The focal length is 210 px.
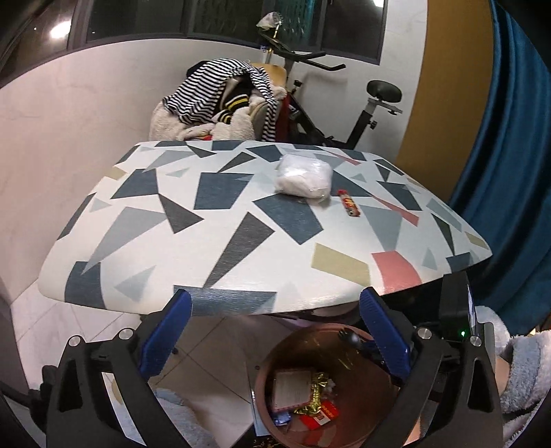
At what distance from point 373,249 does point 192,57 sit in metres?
1.345

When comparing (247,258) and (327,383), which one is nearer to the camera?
(247,258)

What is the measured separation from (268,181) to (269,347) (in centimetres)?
52.9

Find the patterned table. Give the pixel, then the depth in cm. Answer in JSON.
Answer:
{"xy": [241, 234], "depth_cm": 30.5}

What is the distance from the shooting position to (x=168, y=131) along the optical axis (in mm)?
827

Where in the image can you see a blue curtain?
(506, 155)

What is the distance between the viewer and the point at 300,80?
51.08 inches

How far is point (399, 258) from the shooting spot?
29.9 cm

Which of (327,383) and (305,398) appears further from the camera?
(327,383)

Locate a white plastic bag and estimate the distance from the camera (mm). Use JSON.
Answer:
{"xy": [304, 179], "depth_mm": 371}

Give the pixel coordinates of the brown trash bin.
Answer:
(370, 406)

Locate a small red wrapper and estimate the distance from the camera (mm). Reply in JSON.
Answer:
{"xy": [349, 203], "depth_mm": 389}

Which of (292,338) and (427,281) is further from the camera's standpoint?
(292,338)

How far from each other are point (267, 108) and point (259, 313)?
2.672ft

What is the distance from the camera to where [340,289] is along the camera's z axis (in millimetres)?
250

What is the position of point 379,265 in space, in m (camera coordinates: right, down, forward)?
(0.157, 0.054, 0.284)

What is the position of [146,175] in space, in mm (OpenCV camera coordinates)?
(-295, -125, 417)

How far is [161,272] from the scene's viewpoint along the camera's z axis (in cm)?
23.2

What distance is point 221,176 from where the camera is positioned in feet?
1.440

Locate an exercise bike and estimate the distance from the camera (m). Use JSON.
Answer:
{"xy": [360, 129], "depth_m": 1.027}

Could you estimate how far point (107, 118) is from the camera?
2.253ft

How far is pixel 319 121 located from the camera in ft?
4.540

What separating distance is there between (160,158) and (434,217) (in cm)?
73.3
